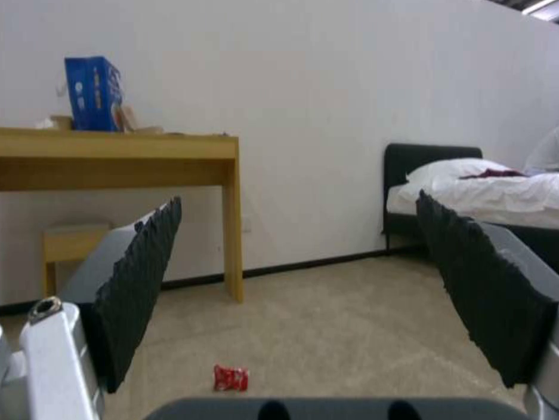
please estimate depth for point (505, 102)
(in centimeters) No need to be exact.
355 cm.
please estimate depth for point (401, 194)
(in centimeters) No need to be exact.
266 cm.
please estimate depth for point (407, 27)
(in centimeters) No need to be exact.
291 cm.
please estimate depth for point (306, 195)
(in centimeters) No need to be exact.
246 cm.
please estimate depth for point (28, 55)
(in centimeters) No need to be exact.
170 cm.
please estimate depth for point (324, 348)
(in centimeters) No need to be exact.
128 cm.
